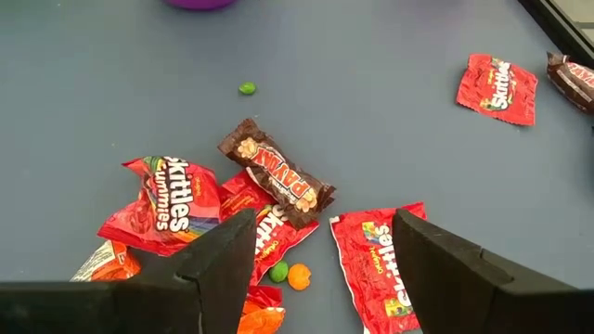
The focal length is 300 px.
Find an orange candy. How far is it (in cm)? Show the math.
Location: (300, 273)
Edges: (299, 263), (299, 289)
Size in the image = 289 − 263 = 26 px
Real size ≈ 1.6 cm
Distance from the camera = focal length × real size ÷ size in the image = 300 × 1.6 ÷ 26 = 18.5 cm
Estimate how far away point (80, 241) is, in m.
0.206
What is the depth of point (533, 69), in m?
0.336
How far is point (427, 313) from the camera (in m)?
0.082
